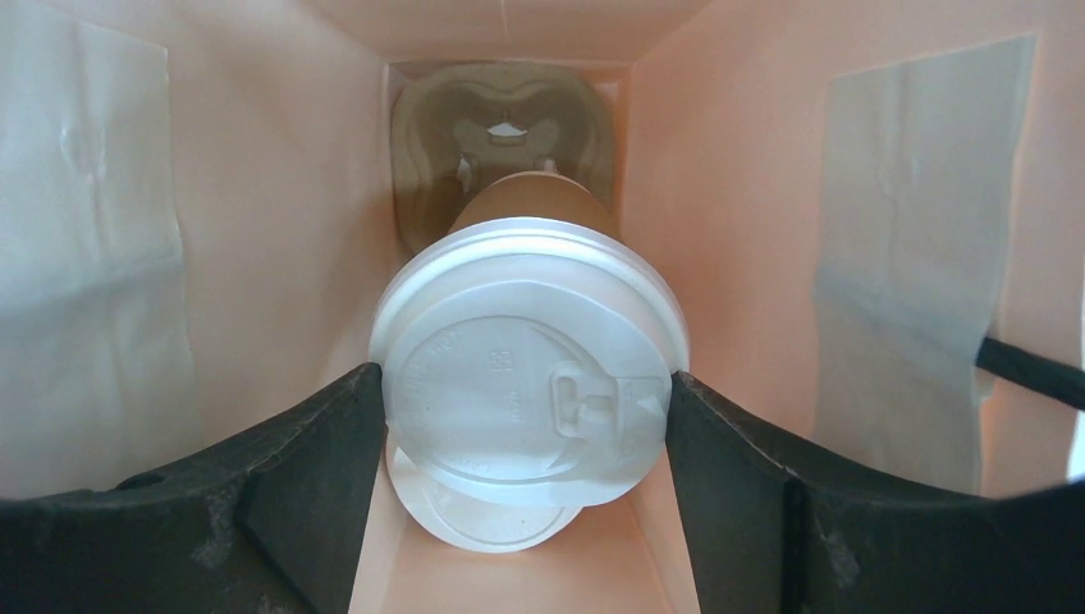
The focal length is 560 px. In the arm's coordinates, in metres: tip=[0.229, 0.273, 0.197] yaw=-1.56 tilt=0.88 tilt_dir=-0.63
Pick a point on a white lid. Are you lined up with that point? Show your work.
White lid: pixel (529, 346)
Spot straight below the gripper: (524, 381)
Gap right in the picture ≈ -0.008 m
Gap up in the picture ≈ 0.014 m
Picture right, in the arm's axes = (cos(yaw), sin(yaw)) = (cos(-1.56), sin(-1.56)) = (0.011, -1.000)
Picture up, in the arm's axes = (-sin(yaw), cos(yaw)) = (1.000, 0.011)
Move = gap right × picture right + gap up × picture up = -0.008 × (0.011, -1.000) + 0.014 × (1.000, 0.011) = (0.014, 0.008) m
Target = tip + move = (0.229, 0.273) + (0.014, 0.008) = (0.243, 0.281) m
Length of the move = √(0.014² + 0.008²) = 0.016 m
Lined up (within 0.02 m)? 0.016 < 0.02, so yes
